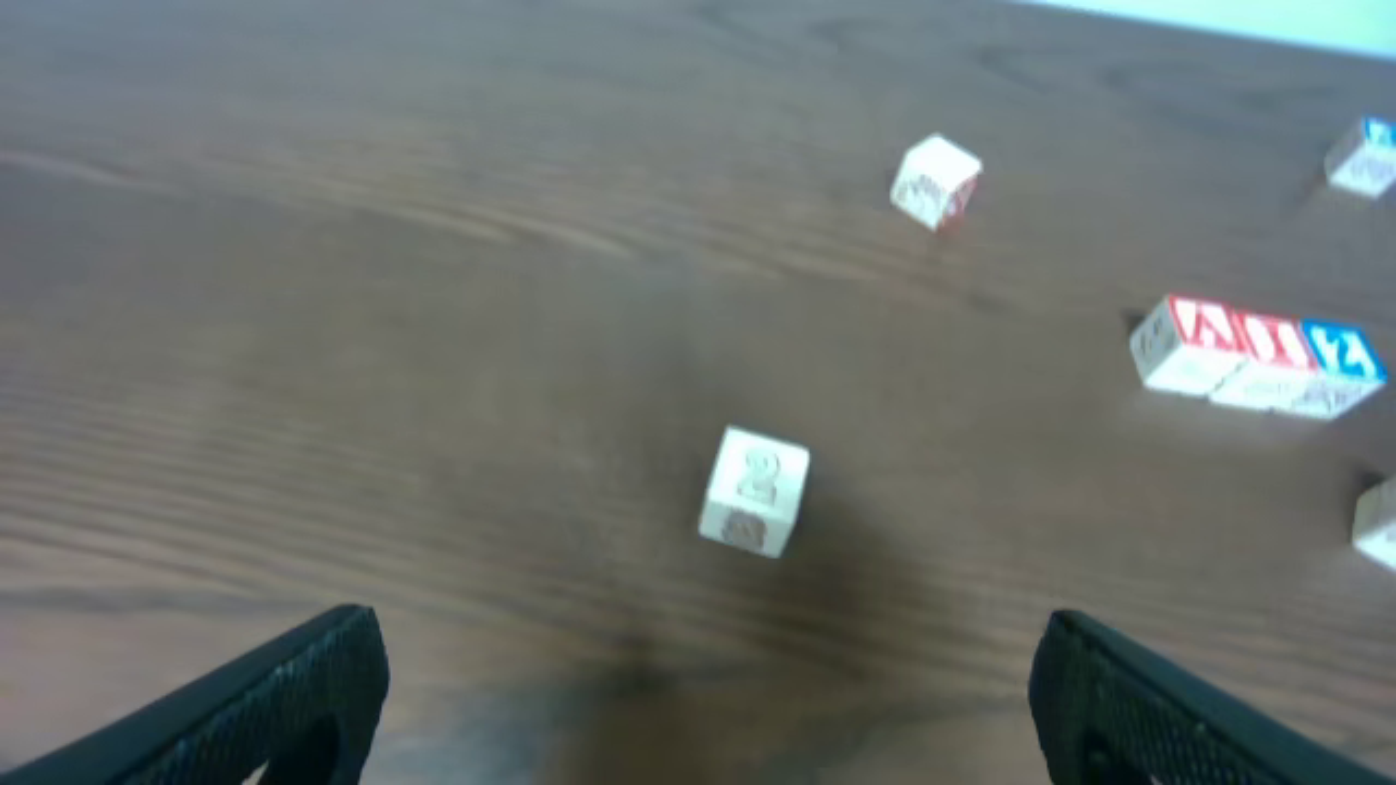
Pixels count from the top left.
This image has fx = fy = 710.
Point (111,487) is 0.0 centimeters above the table.
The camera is 23.8 centimeters above the table.
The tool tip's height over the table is 14.2 centimeters.
